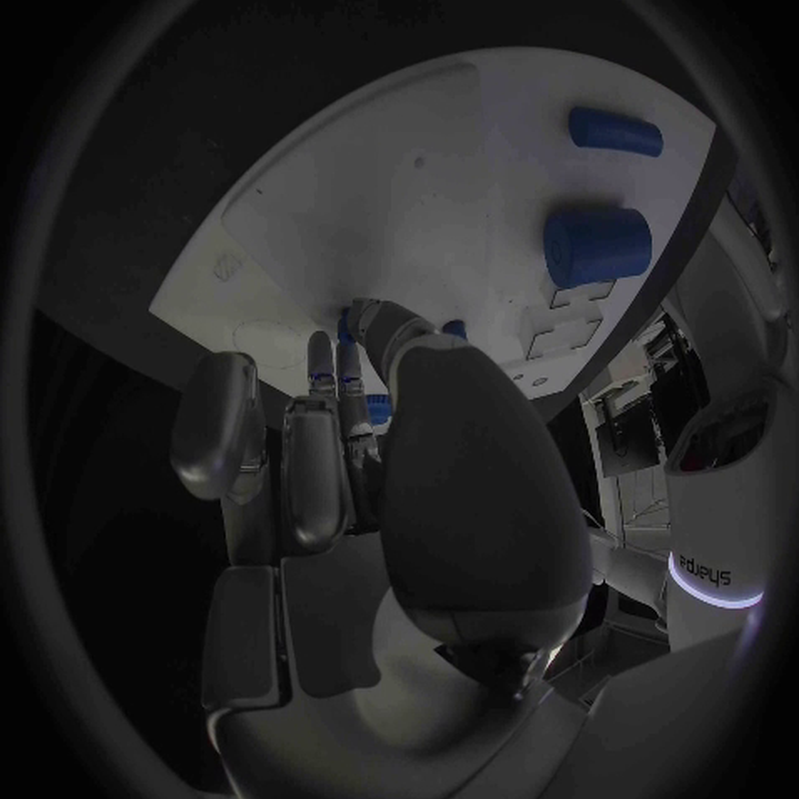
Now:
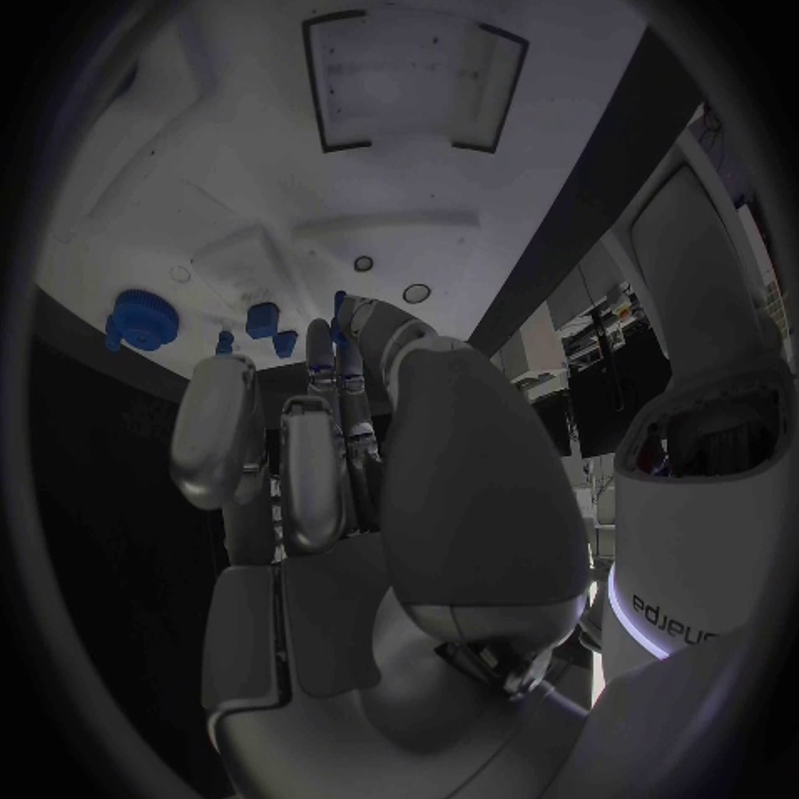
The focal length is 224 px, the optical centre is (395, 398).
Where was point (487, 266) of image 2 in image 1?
[577, 359]
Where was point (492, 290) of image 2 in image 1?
[580, 366]
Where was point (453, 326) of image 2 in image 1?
[556, 386]
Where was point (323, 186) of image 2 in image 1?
[509, 353]
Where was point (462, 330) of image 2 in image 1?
[561, 386]
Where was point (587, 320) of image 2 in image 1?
[661, 325]
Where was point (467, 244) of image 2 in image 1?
[568, 359]
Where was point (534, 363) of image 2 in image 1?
[617, 374]
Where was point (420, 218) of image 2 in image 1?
[548, 356]
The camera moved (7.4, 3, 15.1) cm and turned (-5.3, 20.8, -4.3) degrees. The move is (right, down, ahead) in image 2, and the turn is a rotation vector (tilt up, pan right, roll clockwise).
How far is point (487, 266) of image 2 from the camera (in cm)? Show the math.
In image 1: (577, 359)
Lens distortion: too large to triangulate
Depth: about 15.6 cm
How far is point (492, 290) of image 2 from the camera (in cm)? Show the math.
In image 1: (580, 366)
Lens distortion: too large to triangulate
Depth: about 18.4 cm
